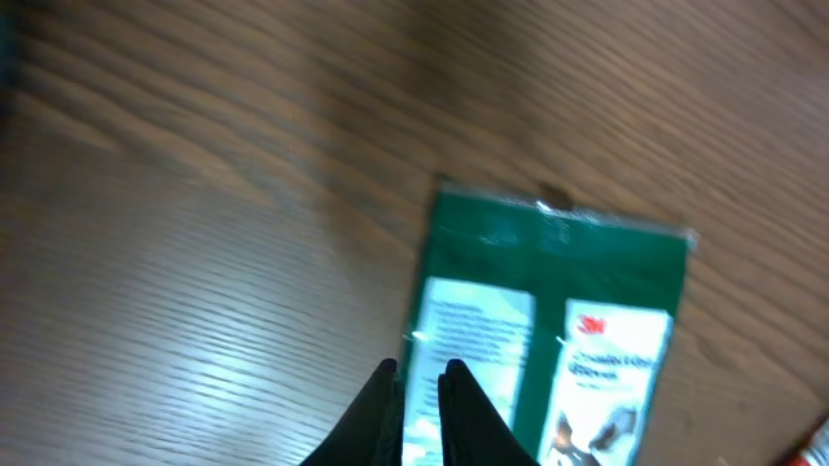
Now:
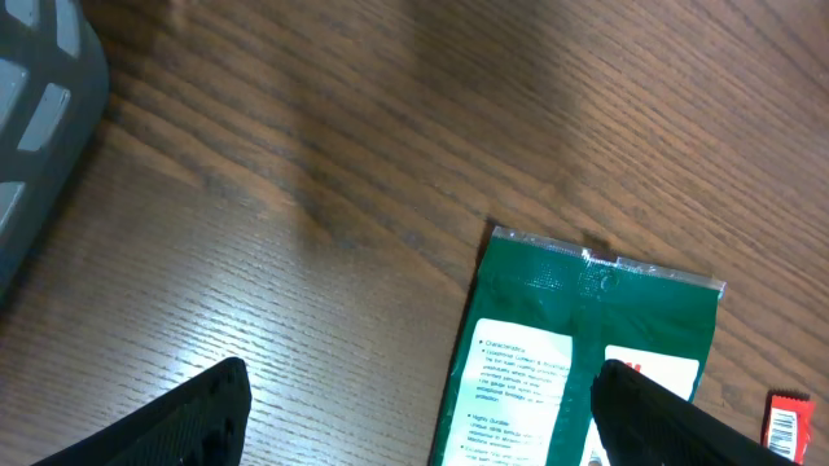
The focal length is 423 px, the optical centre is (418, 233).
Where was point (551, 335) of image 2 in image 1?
[508, 294]
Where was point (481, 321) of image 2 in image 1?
[433, 282]
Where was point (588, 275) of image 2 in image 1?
[546, 229]
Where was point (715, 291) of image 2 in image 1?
[683, 241]
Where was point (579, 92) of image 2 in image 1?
[530, 34]
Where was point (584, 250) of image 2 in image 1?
[543, 204]
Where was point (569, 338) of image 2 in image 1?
[528, 296]
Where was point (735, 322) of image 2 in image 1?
[708, 273]
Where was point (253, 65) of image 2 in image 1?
[169, 19]
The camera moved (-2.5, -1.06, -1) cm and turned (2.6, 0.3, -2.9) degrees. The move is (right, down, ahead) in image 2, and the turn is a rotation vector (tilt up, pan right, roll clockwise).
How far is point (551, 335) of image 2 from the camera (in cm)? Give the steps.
Same point in image 1: (508, 294)
Lens distortion: small
Corrected for the turn = (508, 294) rotated by (-2.6, -0.3, 2.9) degrees = (503, 318)
Disparity in x = 503 - 551 = -48 px
Pixels from centre = 503 - 418 = 85 px
Depth = (focal length * move right - pixels from centre * move ahead) / disparity = (423 * (-2.5) - 85 * (-1)) / (-48) = (-1057.5 - (-85)) / (-48) = -972.5 / (-48) = 20.3 cm
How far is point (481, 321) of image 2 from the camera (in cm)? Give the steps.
Same point in image 1: (433, 282)
Lens distortion: small
Corrected for the turn = (433, 282) rotated by (-2.6, -0.3, 2.9) degrees = (428, 302)
Disparity in x = 428 - 481 = -53 px
Pixels from centre = 428 - 418 = 10 px
Depth = (focal length * move right - pixels from centre * move ahead) / disparity = (423 * (-2.5) - 10 * (-1)) / (-53) = (-1057.5 - (-10)) / (-53) = -1047.5 / (-53) = 19.8 cm
